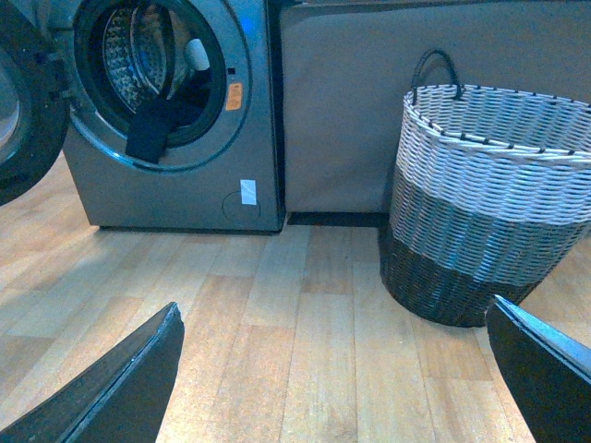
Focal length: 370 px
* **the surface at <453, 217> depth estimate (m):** 0.681
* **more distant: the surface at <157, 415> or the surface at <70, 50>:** surface at <70, 50>
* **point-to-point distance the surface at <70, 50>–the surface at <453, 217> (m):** 0.935
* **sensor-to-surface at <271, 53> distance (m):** 0.857
